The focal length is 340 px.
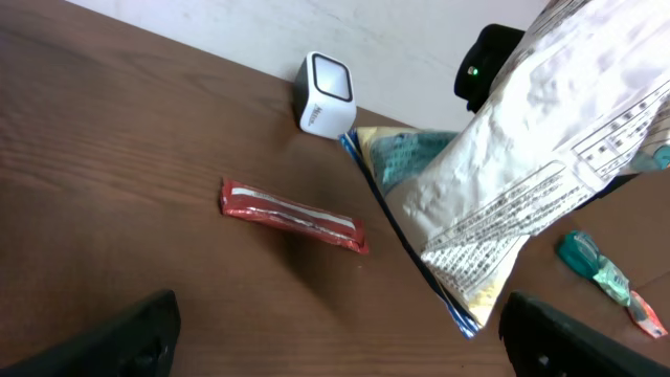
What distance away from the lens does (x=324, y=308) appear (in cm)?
33.0

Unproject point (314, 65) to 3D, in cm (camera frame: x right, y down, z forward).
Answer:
(-3.5, -19.5, 53.4)

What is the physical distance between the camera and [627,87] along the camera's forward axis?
0.393 ft

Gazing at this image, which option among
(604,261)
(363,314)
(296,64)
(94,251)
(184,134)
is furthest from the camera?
(604,261)

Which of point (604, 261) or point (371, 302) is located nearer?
point (371, 302)

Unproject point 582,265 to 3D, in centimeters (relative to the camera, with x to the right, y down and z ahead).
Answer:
(49.6, 15.4, 67.9)

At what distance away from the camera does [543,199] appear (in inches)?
5.54

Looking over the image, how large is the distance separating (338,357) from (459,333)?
0.573 ft

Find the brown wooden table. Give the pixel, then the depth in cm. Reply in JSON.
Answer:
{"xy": [116, 178], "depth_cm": 31.4}

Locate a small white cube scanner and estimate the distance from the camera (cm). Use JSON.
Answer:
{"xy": [326, 96], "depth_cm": 51.4}

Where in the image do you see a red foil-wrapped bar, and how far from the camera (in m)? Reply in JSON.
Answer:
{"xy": [294, 214], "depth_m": 0.392}

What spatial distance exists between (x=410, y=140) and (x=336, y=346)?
21.3 cm

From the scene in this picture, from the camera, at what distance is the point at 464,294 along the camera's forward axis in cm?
17.6

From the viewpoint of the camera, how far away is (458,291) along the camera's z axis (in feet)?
0.578

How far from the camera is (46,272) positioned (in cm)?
23.5

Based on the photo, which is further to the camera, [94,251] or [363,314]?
[363,314]

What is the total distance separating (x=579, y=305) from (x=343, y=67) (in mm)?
590

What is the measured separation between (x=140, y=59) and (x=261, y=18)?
0.640 ft

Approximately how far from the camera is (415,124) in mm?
787

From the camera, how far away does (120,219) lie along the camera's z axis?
0.947 ft
